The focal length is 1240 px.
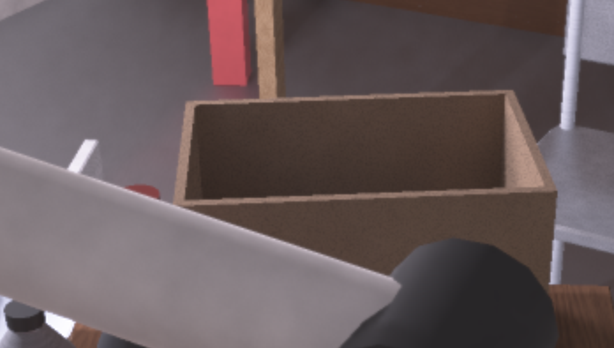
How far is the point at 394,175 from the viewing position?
117.1 cm

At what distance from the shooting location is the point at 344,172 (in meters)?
1.167

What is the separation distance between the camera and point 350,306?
518 mm

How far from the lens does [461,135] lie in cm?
115.3

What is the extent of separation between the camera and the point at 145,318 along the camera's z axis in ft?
1.751

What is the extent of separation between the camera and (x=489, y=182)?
1.177 meters
